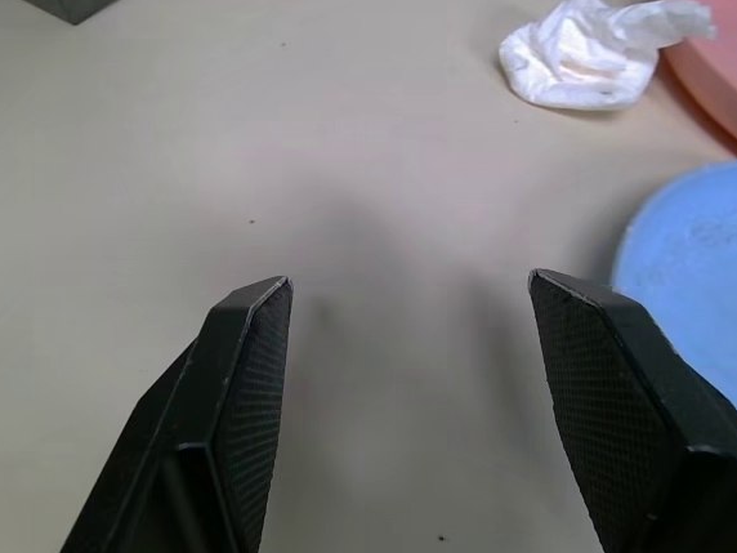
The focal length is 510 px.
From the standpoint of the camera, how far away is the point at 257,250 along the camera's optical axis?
0.137 m

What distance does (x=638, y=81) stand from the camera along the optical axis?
202 millimetres

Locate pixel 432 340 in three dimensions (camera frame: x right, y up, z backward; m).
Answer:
(0.016, -0.016, -0.131)

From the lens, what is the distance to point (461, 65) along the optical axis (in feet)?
0.675

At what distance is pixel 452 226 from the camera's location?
0.155 meters

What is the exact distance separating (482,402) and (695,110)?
0.186m

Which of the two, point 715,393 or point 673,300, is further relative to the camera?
point 673,300

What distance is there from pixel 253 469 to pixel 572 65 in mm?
194

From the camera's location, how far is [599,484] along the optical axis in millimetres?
73

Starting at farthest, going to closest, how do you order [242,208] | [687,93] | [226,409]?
[687,93] > [242,208] > [226,409]

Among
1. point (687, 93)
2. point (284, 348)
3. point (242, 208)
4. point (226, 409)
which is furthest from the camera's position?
point (687, 93)

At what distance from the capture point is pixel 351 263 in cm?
14.1

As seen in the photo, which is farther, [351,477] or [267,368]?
[351,477]

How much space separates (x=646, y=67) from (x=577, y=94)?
0.033 m

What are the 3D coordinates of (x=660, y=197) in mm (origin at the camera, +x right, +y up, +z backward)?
(85, 23, -148)

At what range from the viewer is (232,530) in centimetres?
6.4

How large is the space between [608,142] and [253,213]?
0.141 metres

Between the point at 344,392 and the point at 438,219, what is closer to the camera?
the point at 344,392

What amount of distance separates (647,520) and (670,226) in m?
0.114

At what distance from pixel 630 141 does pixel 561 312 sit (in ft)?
0.474

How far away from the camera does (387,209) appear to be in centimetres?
15.4

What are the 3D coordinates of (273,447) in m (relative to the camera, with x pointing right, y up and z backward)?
(-0.015, -0.027, -0.080)

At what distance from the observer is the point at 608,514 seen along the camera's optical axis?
7.0 centimetres
